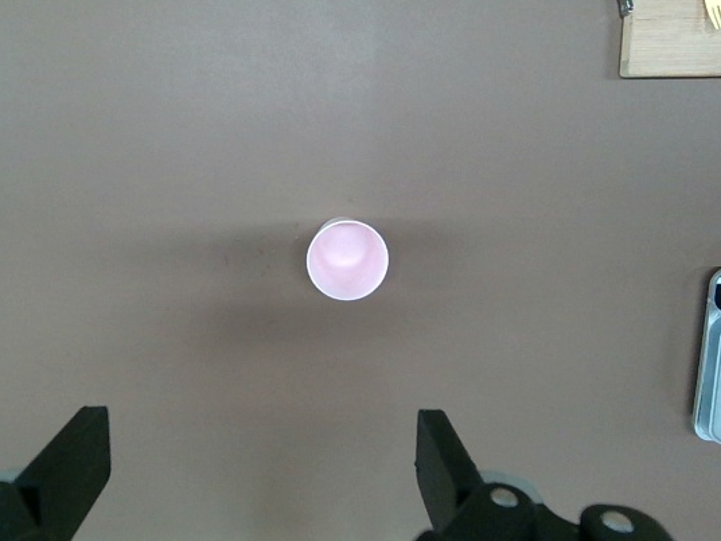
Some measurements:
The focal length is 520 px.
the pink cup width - 84 millimetres
